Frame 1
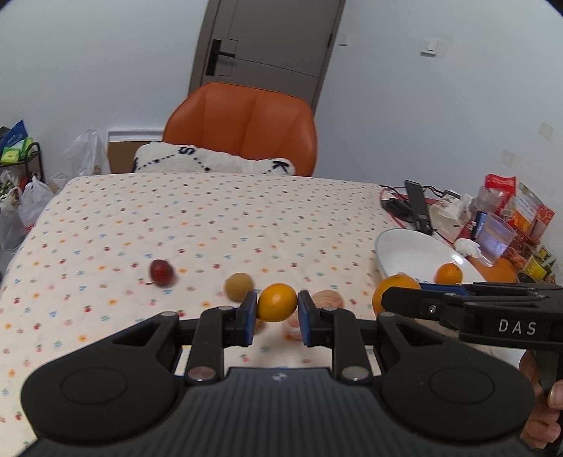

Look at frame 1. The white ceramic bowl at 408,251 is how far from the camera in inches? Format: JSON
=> {"value_in": 14.0}
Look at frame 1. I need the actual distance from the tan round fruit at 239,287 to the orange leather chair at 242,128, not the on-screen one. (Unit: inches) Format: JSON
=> {"value_in": 26.5}
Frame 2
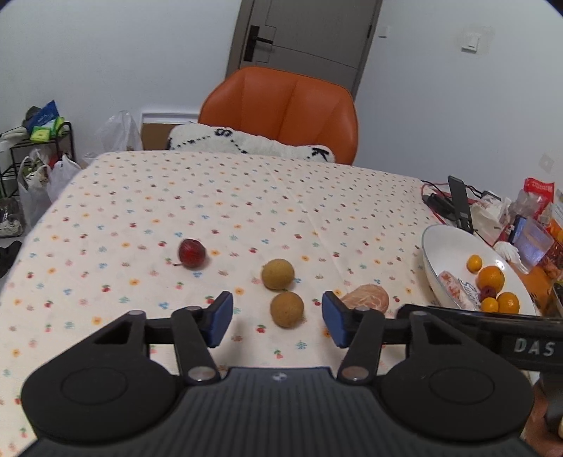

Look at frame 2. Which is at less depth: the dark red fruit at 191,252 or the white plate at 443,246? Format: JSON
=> {"value": "dark red fruit"}
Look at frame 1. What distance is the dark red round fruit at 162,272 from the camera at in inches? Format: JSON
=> {"value_in": 8.7}
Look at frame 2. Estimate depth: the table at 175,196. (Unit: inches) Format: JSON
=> {"value_in": 11.8}
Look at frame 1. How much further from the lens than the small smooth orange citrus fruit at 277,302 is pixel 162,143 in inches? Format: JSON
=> {"value_in": 21.2}
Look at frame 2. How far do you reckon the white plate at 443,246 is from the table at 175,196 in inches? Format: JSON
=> {"value_in": 13.9}
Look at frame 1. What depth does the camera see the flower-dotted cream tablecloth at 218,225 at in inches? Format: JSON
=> {"value_in": 13.2}
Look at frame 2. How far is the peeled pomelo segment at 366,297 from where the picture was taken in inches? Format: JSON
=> {"value_in": 8.2}
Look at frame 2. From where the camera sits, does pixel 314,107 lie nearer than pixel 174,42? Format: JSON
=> {"value": true}
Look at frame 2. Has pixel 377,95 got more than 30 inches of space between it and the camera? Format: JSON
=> {"value": true}
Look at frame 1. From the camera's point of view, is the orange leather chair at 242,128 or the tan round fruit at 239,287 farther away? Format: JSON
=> {"value": "orange leather chair"}
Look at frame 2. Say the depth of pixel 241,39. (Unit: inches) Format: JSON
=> {"value_in": 47.1}
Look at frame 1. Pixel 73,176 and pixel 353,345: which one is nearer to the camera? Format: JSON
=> {"value": "pixel 353,345"}
